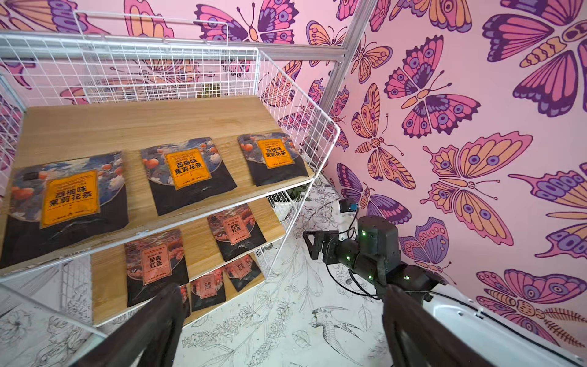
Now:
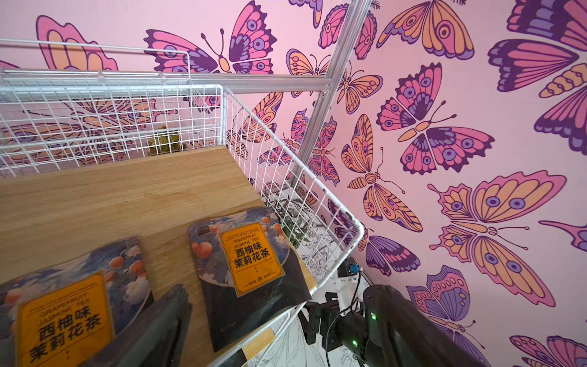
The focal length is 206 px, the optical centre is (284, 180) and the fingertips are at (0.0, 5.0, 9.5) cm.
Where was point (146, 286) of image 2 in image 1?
[219, 158]
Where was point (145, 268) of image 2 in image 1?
[217, 151]
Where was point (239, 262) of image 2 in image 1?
[268, 154]
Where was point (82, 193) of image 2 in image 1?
[172, 113]
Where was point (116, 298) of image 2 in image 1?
[206, 159]
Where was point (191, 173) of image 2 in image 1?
[236, 109]
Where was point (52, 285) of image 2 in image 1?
[175, 150]
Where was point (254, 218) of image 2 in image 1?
[277, 136]
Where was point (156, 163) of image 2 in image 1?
[213, 101]
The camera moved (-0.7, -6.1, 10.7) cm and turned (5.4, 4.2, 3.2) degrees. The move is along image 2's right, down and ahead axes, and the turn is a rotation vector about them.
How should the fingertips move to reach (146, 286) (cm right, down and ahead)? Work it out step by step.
In image 1: (219, 158)
Lens distortion: small, but non-square pixels can throw off triangulation
Depth ≈ 13.2 cm
Right of the camera ≈ -8.8 cm
Down from the camera ≈ 6.4 cm
Offset = (right, down, depth) − fingertips = (-8.8, 6.4, 13.2) − (0.0, 5.0, 9.5) = (-8.8, 1.4, 3.7) cm
Between the fingers? no
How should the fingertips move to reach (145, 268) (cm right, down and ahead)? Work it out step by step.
In image 1: (217, 151)
Lens distortion: small, but non-square pixels can throw off triangulation
Depth ≈ 14.0 cm
Right of the camera ≈ -9.4 cm
Down from the camera ≈ 5.7 cm
Offset = (right, down, depth) − fingertips = (-9.4, 5.7, 14.0) − (0.0, 5.0, 9.5) = (-9.4, 0.7, 4.5) cm
Between the fingers? no
